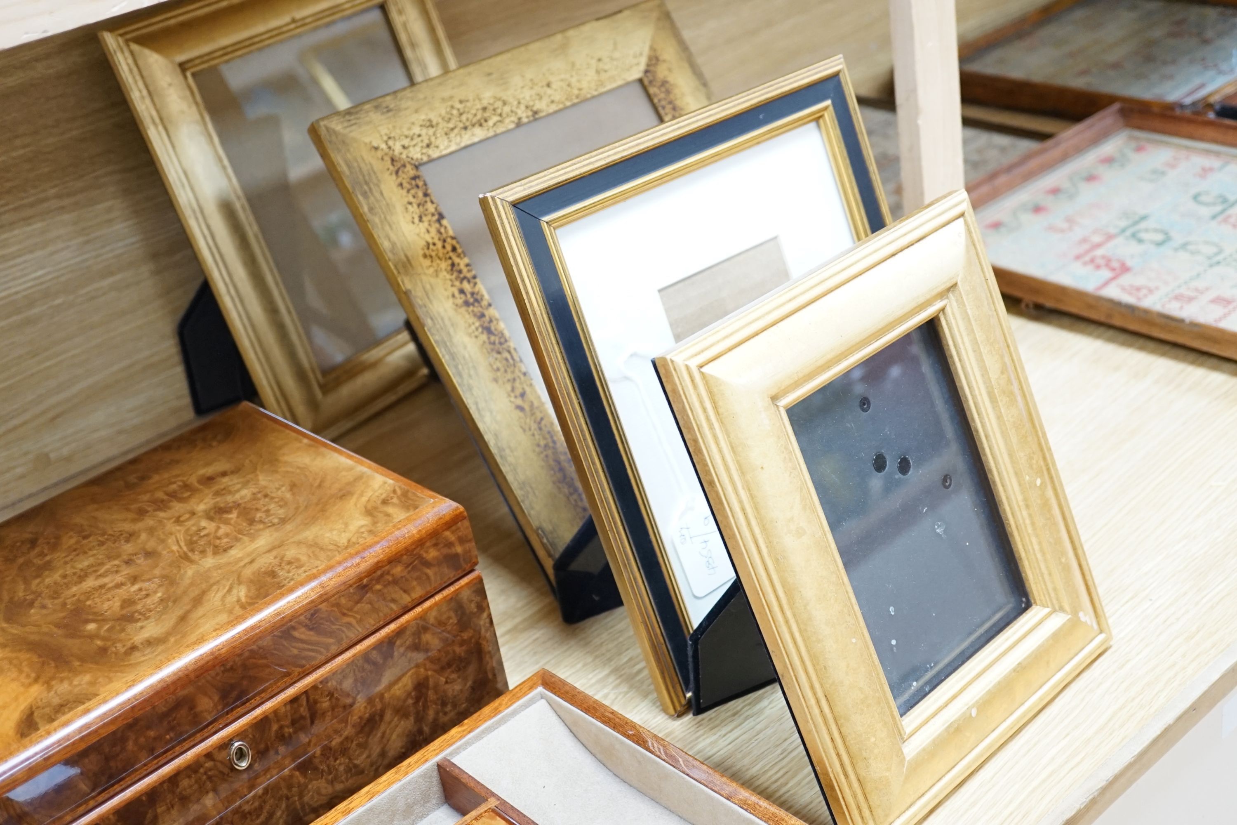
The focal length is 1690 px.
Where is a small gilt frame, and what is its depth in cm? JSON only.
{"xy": [577, 349], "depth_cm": 77.5}
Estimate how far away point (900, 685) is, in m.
0.714
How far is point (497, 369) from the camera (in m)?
0.849
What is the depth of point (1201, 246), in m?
1.041
